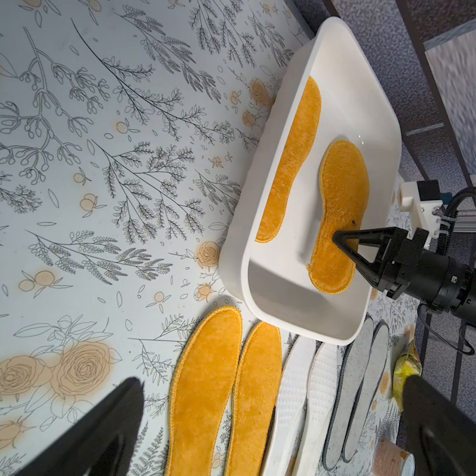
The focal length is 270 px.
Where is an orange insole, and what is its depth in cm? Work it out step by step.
Position in the image: (343, 175)
Opposite edges: (330, 293), (349, 142)
Apparent size = √((349 - 330)² + (293 - 142)²) = 152 px
True size ≈ 23.3 cm
Depth = focal length · true size / apparent size = 270 · 23.3 / 152 = 41.4 cm
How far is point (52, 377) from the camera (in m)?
0.208
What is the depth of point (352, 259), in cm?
34.4
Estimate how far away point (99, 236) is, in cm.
22.6
